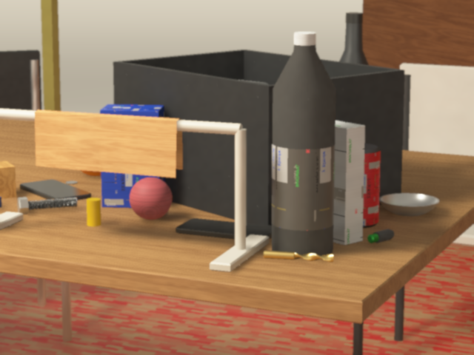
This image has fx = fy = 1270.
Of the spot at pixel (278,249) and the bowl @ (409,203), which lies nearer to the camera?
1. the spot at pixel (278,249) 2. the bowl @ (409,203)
1.
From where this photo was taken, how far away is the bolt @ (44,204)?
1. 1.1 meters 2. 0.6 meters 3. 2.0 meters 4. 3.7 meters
3.
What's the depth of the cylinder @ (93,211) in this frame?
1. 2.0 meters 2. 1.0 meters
1.
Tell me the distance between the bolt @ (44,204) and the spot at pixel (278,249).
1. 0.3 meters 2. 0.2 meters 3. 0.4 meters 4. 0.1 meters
3.
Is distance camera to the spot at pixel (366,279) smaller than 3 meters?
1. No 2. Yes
2.
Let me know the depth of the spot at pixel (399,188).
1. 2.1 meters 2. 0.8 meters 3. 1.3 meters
1.
